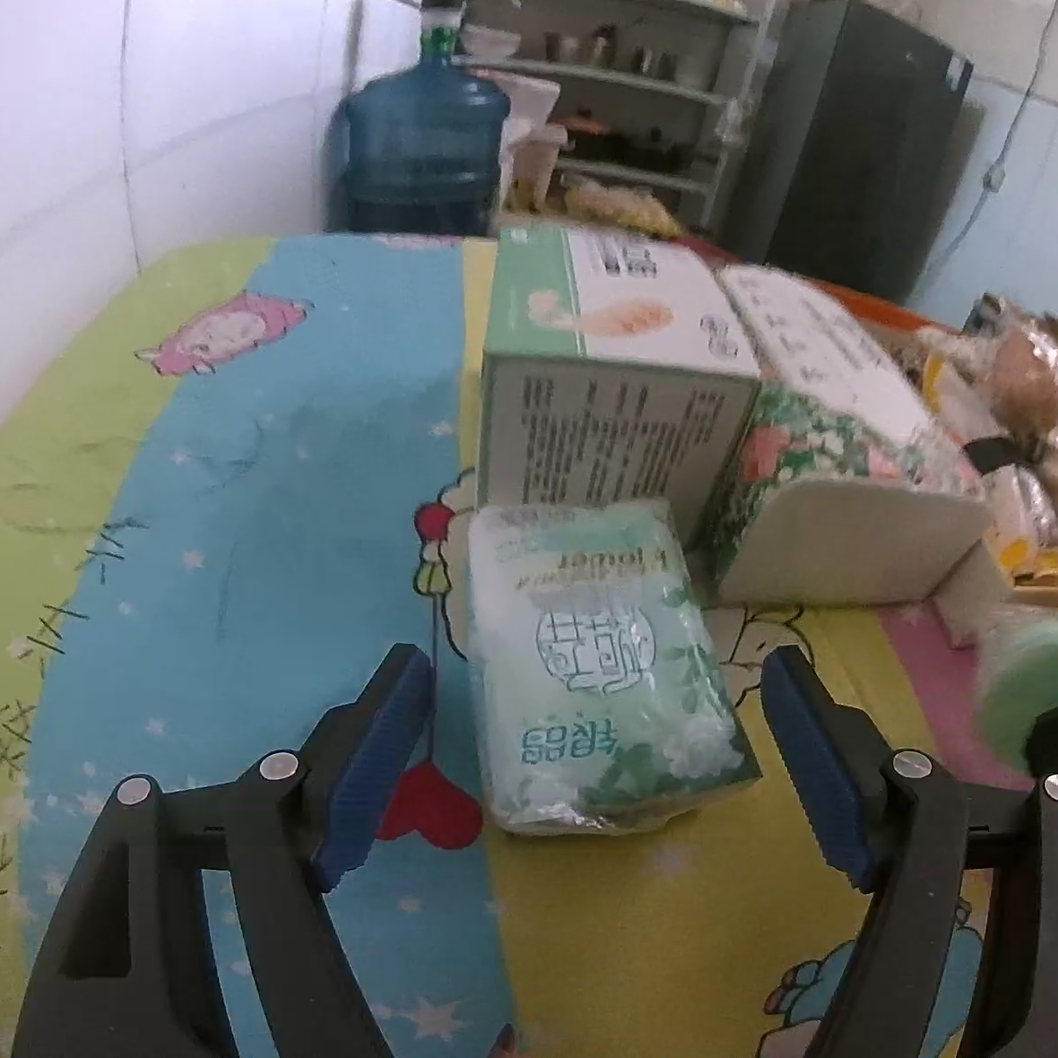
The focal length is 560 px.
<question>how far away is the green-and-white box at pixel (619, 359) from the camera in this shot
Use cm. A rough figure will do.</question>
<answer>12 centimeters</answer>
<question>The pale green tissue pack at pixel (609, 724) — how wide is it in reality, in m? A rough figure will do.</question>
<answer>0.05 meters</answer>
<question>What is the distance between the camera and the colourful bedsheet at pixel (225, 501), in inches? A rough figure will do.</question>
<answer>6 inches</answer>
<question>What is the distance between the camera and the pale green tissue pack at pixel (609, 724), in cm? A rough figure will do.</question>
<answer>10 centimeters</answer>
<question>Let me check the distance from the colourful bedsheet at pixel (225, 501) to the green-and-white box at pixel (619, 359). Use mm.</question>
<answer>131 millimeters</answer>
